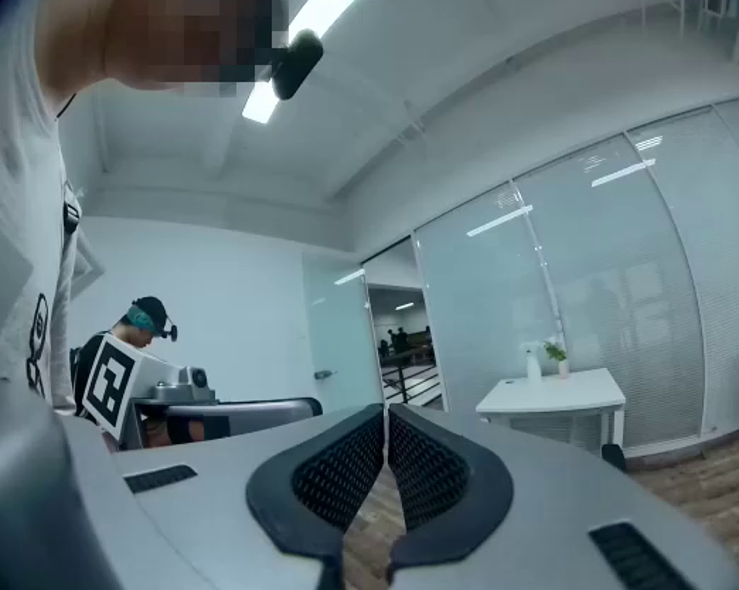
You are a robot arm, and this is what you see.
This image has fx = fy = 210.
By my estimate, the point at x=455, y=369 is one hundred seventy-two centimetres from the camera.
The actual distance between the point at x=455, y=369 and the point at x=281, y=129 is close to two hundred eighty centimetres.
The segment joining the point at x=261, y=136 and the point at x=364, y=252 has a length of one hundred sixty-nine centimetres.
